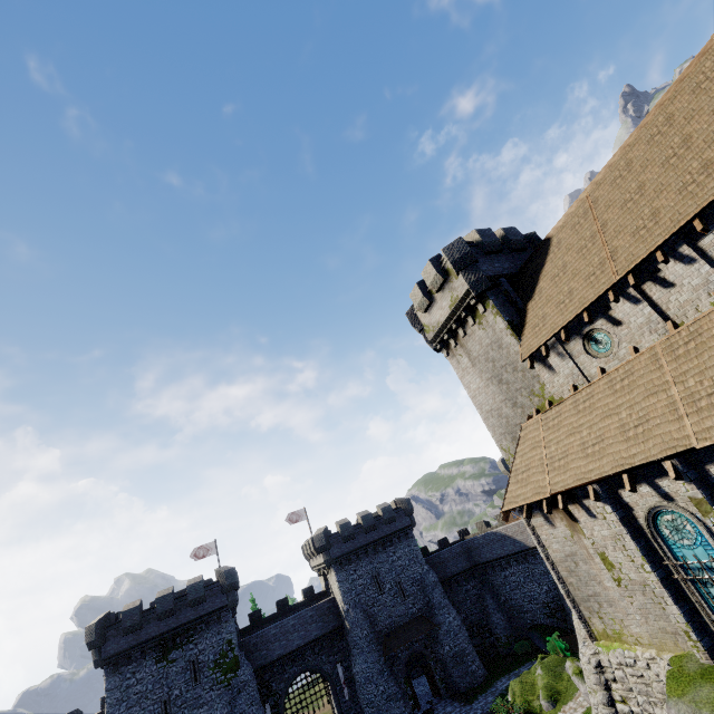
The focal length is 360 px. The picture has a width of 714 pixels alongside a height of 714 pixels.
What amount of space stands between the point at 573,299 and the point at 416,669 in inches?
1771

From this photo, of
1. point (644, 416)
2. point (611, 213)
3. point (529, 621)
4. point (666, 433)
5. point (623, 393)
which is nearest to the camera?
point (666, 433)

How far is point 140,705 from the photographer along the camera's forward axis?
2819cm

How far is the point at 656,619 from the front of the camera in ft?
40.5

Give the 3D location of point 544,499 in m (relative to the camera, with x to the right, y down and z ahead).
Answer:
(7.98, 6.04, 15.16)

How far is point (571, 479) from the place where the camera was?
45.8ft

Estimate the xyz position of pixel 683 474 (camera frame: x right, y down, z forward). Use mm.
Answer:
(9569, 3451, 10469)

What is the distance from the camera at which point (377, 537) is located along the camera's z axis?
3872cm

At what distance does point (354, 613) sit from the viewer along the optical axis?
3459 centimetres

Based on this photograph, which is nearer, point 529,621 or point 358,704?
point 358,704

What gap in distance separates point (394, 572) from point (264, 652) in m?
14.2

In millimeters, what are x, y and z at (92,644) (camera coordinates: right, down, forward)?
(-21500, 23311, 28969)

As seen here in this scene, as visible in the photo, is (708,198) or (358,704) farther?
(358,704)

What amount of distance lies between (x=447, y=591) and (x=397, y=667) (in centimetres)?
949

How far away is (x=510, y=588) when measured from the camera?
38438mm

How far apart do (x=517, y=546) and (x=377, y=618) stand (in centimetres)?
1629

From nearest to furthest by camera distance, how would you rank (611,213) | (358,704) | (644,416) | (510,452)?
(644,416) → (611,213) → (510,452) → (358,704)

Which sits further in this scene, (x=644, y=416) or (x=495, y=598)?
(x=495, y=598)

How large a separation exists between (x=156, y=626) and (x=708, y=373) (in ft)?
134

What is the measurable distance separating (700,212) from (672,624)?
1350cm

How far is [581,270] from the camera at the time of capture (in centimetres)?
1606

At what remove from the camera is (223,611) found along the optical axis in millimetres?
32531

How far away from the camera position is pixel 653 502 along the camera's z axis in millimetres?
11688
